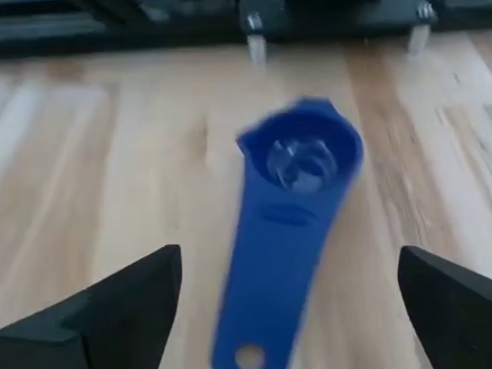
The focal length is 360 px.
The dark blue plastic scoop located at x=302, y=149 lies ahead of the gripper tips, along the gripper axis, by 6.9cm.
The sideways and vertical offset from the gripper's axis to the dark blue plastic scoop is 0.9cm to the right and 1.9cm up.
